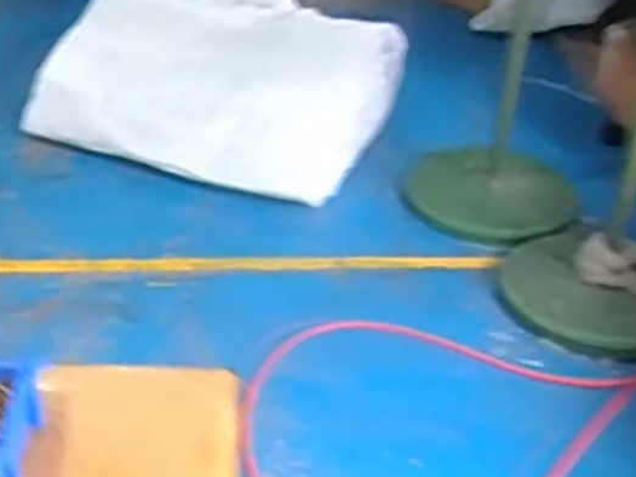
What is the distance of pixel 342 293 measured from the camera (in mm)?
2337

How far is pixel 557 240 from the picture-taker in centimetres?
252.3

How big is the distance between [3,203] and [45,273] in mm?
364

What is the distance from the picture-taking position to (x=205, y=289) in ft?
7.719

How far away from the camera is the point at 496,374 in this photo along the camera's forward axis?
2.202 meters

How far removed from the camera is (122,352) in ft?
7.552

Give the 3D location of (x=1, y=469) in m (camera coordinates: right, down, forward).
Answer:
(-0.267, 0.197, 0.773)

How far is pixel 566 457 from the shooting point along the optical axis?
2044mm

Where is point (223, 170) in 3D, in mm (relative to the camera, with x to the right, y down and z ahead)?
(-266, -190, 2671)

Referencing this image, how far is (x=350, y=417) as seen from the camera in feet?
6.739

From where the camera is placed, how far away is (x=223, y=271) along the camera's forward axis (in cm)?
237.9

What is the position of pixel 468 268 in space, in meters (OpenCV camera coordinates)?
(0.345, 0.074, 2.412)

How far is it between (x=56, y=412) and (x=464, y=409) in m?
1.361

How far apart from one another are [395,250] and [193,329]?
0.633 metres

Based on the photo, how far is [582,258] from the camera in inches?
95.50

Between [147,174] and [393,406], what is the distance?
1096 millimetres

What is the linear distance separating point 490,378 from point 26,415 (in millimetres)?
1493
